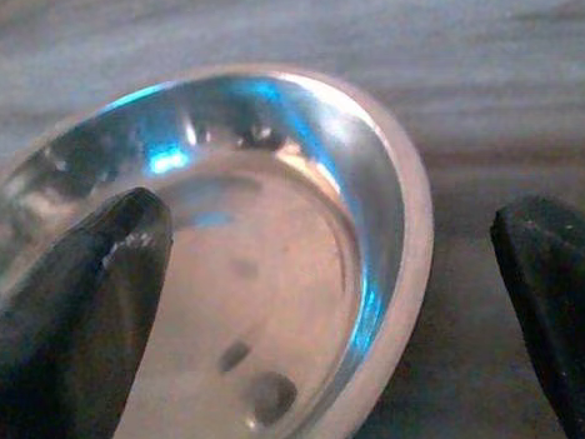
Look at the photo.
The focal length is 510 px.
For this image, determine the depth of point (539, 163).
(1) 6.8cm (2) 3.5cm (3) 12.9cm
(3)
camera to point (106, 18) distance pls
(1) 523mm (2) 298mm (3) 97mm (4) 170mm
(2)
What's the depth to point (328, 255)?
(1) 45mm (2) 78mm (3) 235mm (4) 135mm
(4)
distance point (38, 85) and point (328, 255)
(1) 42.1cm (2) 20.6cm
(2)
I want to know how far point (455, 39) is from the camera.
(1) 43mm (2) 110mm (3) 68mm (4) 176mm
(4)
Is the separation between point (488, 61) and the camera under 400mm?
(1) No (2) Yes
(2)
